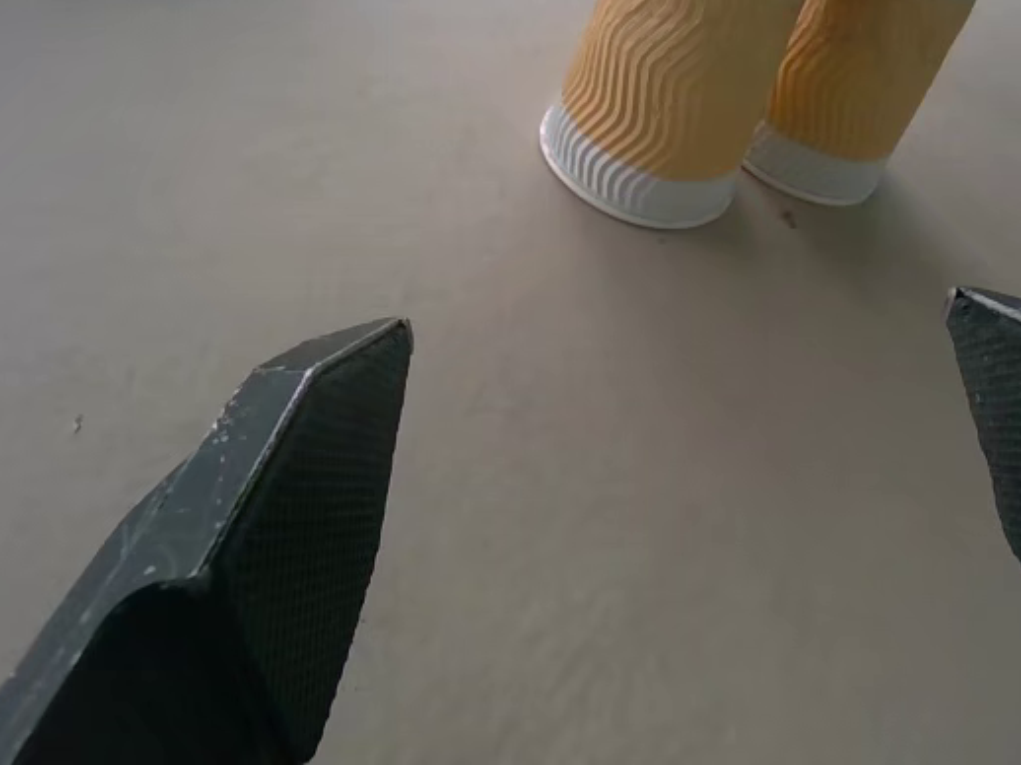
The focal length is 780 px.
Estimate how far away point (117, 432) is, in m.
0.16
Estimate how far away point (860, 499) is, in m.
0.20
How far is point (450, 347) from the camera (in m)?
0.20
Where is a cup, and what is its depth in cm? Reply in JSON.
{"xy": [651, 125], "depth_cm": 22.9}
